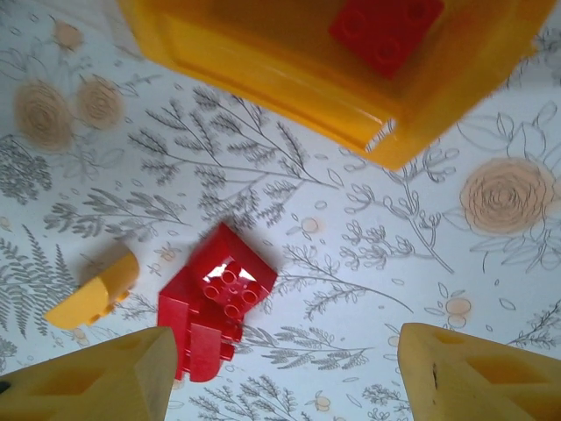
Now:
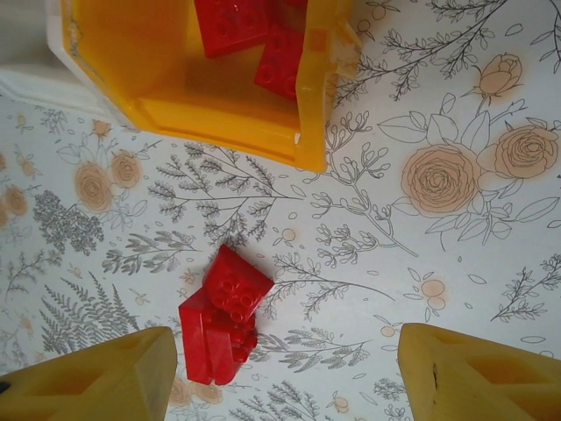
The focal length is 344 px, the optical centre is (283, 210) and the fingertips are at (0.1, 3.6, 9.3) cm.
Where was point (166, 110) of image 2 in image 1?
[200, 42]
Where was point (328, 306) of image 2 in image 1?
[336, 308]
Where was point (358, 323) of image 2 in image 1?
[365, 329]
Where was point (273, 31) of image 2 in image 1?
out of view
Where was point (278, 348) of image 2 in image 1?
[265, 343]
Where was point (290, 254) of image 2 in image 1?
[305, 247]
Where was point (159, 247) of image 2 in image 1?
[131, 211]
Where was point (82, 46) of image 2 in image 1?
out of view
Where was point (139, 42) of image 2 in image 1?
out of view
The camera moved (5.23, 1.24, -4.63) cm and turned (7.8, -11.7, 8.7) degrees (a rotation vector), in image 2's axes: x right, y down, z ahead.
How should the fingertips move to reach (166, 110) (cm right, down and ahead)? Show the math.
Same point in image 1: (200, 42)
Lens distortion: small
Corrected for the turn = (200, 42) rotated by (-7.8, 11.7, -8.7) degrees = (255, 109)
Parallax in x = 255 - 166 = 89 px
Pixels from centre = 255 - 283 = -28 px
Depth = (focal length * move right - pixels from centre * move ahead) / parallax = (344 * 5.23 - (-28) * (-4.63)) / 89 = (1799.12 - 129.64) / 89 = 1669.48 / 89 = 18.8 cm
Right of the camera = (x - centre x) * depth / focal length = (166 - 283) * 18.8 / 344 = -6.4 cm
Down from the camera = (y - centre y) * depth / focal length = (110 - 210) * 18.8 / 344 = -5.5 cm
Offset = (right, down, depth) - fingertips = (-6.4, -5.5, 18.8) - (0.1, 3.6, 9.3) = (-6.5, -9.1, 9.5) cm
Is that point where the fingertips would close? no
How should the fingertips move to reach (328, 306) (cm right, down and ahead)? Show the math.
Same point in image 1: (336, 308)
Lens distortion: small
Corrected for the turn = (336, 308) rotated by (-7.8, 11.7, -8.7) degrees = (436, 353)
Parallax in x = 436 - 328 = 108 px
Pixels from centre = 436 - 283 = 153 px
Depth = (focal length * move right - pixels from centre * move ahead) / parallax = (344 * 5.23 - 153 * (-4.63)) / 108 = (1799.12 - (-708.39)) / 108 = 2507.51 / 108 = 23.2 cm
Right of the camera = (x - centre x) * depth / focal length = (328 - 283) * 23.2 / 344 = 3.0 cm
Down from the camera = (y - centre y) * depth / focal length = (306 - 210) * 23.2 / 344 = 6.5 cm
Offset = (right, down, depth) - fingertips = (3.0, 6.5, 23.2) - (0.1, 3.6, 9.3) = (2.9, 2.9, 13.9) cm
Is that point where the fingertips would close? no
